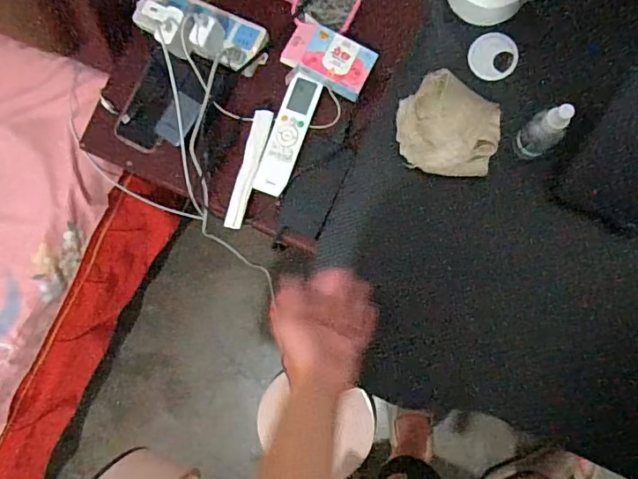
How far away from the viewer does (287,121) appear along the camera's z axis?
72.3 cm

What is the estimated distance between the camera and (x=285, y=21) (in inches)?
29.02

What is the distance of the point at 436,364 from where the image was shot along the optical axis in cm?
70.6

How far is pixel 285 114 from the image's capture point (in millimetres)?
723

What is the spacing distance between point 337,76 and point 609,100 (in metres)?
0.34

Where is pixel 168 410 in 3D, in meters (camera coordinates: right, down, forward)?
(-0.403, 0.460, 1.324)

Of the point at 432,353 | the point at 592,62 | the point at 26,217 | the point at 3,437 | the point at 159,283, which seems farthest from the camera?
the point at 159,283

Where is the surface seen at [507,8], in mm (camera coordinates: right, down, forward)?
(216, -265, 566)

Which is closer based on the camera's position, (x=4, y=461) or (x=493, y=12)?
(x=493, y=12)

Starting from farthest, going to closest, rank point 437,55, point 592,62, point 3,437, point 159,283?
point 159,283
point 3,437
point 437,55
point 592,62

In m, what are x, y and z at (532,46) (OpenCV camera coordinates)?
(0.248, -0.224, 0.572)

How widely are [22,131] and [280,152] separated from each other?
49.6cm

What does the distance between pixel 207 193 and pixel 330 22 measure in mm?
309

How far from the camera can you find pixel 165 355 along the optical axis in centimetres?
136.6

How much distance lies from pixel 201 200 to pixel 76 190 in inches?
10.97

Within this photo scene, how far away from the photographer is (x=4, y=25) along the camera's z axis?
0.83 meters

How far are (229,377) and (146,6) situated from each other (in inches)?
36.50

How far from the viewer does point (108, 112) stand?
30.70 inches

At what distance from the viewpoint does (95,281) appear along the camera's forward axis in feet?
3.35

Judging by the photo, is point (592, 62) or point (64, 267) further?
point (64, 267)

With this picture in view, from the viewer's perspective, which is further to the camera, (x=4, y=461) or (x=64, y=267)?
(x=4, y=461)

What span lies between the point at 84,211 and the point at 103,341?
41.2 cm

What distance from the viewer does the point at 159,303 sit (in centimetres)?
135.0
